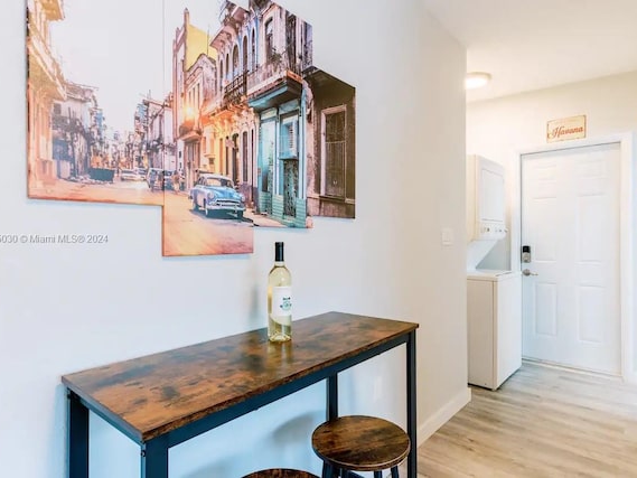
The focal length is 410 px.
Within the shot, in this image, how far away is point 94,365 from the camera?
104 centimetres

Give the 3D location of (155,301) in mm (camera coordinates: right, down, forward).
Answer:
(-460, 176, 1173)

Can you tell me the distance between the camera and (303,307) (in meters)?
1.63

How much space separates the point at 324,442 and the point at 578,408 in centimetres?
242

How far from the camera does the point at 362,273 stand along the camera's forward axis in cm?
196

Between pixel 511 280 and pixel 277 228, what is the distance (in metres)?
2.68

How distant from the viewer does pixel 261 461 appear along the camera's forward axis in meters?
1.45

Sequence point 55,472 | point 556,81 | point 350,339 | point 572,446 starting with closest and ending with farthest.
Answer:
point 55,472, point 350,339, point 572,446, point 556,81

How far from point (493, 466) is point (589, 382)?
70.6 inches

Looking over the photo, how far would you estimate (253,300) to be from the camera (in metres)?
1.44

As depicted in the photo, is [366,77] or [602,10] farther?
[602,10]

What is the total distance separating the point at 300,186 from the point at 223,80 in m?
0.48

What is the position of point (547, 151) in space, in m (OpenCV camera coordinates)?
(2.16, -0.82, 3.87)

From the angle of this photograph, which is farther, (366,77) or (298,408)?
(366,77)

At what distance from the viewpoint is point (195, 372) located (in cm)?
101

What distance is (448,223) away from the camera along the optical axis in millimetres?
2753

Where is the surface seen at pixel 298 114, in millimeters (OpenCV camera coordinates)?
(-79, -488, 1629)

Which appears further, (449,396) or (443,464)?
(449,396)

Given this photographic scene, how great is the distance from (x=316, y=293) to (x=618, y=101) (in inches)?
136

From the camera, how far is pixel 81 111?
1.01 m

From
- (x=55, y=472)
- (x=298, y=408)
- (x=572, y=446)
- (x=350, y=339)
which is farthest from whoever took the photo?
(x=572, y=446)

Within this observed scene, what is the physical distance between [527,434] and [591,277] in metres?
1.87

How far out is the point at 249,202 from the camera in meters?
1.43
